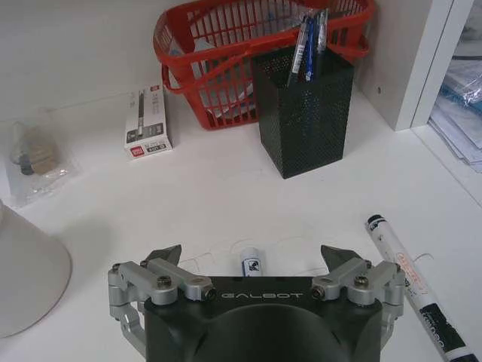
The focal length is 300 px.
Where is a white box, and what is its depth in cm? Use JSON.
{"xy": [146, 136], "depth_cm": 37.8}
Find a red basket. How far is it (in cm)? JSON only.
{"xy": [206, 39], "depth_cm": 45.4}
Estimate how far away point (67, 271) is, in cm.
28.0
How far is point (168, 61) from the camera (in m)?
0.308
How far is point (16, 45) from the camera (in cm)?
43.7
